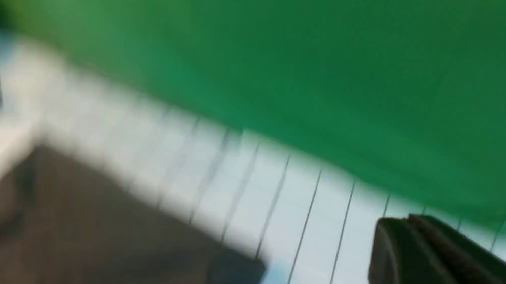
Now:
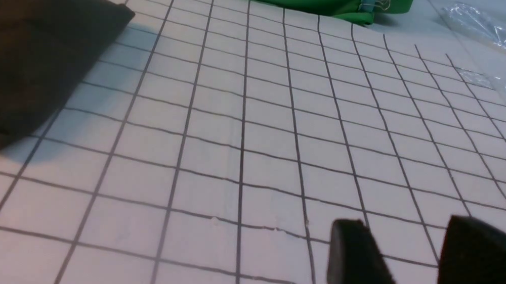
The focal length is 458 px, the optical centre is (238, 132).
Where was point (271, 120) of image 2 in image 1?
out of view
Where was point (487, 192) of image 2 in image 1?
out of view
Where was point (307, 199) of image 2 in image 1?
out of view
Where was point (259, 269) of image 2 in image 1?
out of view
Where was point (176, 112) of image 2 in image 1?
out of view
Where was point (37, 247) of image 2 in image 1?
out of view
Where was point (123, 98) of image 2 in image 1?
out of view
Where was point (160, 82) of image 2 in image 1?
out of view
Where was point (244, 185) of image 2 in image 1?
out of view
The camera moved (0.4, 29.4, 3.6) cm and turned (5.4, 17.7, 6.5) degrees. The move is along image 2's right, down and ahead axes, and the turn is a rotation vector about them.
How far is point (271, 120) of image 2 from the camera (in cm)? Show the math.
Match in image 1: out of view, so can't triangulate
Estimated depth ~ 41.3 cm
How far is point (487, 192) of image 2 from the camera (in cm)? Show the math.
Match in image 1: out of view, so can't triangulate
Estimated depth ~ 40.2 cm
